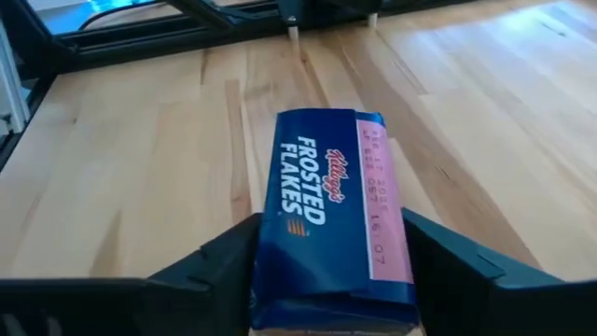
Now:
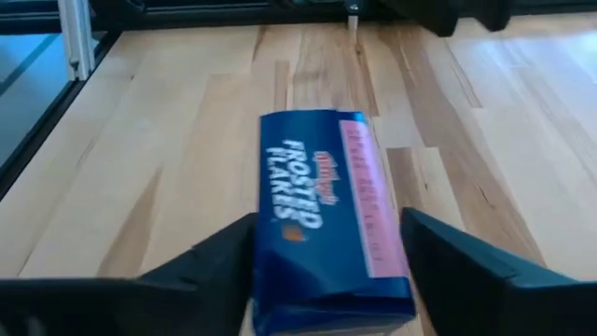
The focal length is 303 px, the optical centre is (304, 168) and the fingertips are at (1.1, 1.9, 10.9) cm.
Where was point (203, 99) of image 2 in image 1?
[156, 130]
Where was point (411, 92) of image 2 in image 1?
[360, 90]
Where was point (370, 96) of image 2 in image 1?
[323, 100]
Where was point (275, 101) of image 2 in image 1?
[230, 120]
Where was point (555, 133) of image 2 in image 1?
[497, 107]
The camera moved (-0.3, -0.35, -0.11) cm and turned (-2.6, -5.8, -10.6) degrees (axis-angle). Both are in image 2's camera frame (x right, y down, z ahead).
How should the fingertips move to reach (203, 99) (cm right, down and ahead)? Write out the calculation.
In image 1: (156, 130)
Lens distortion: small
Corrected for the turn = (156, 130) rotated by (2.6, 5.8, 10.6) degrees = (201, 95)
Parallax in y = 95 - 99 = -4 px, too small to triangulate
Estimated depth: about 31.0 cm
Right of the camera = (x - centre x) * depth / focal length = (203 - 304) * 31.0 / 303 = -10.3 cm
Down from the camera = (y - centre y) * depth / focal length = (99 - 168) * 31.0 / 303 = -7.1 cm
From the fingertips = (right, down, depth) - fingertips = (-10.3, -7.1, 31.0) - (1.1, 1.9, 10.9) = (-11.4, -9.0, 20.1) cm
If I closed now, would that point be between the fingertips? no
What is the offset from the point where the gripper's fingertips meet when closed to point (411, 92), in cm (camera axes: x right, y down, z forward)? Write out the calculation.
In image 1: (360, 90)
Lens distortion: small
Corrected for the turn = (360, 90) rotated by (2.6, 5.8, 10.6) degrees = (409, 88)
Parallax in y = 88 - 92 = -4 px, too small to triangulate
Estimated depth: about 30.4 cm
Right of the camera = (x - centre x) * depth / focal length = (411 - 304) * 30.4 / 303 = 10.7 cm
Down from the camera = (y - centre y) * depth / focal length = (92 - 168) * 30.4 / 303 = -7.6 cm
From the fingertips = (right, down, depth) - fingertips = (10.7, -7.6, 30.4) - (1.1, 1.9, 10.9) = (9.6, -9.5, 19.5) cm
If I closed now, would that point be between the fingertips? no
